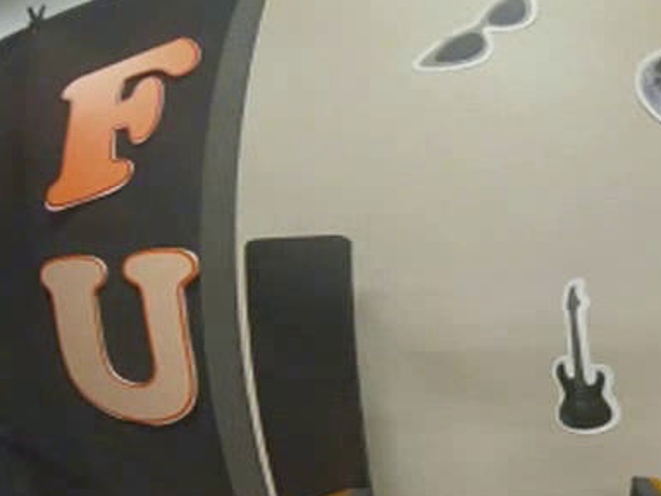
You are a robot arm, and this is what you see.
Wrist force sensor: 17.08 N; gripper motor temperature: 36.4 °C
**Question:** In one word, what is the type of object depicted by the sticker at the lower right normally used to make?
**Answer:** Music.

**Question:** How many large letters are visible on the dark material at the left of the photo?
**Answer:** There are two large letters on the dark material.

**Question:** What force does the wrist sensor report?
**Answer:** The wrist sensor reports a force of 17.08 N.

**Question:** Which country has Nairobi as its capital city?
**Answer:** Nairobi is the capital city of Kenya.

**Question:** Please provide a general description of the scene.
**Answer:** A pale beige surface fills most of the view and bears cut-out pictures, including sunglasses and an electric guitar. A dark upright rectangular shape stands near its left edge. Further left, the letters F and U, with orange colouring, appear against dark material.

**Question:** distance camera the point at (419, 241)
(Unit: centimetres)
**Answer:** 21.0 cm.

**Question:** What is the true 3D distance from the point at (419, 241) to the spot at (634, 352) (centimetres)?
**Answer:** 9.4 cm.

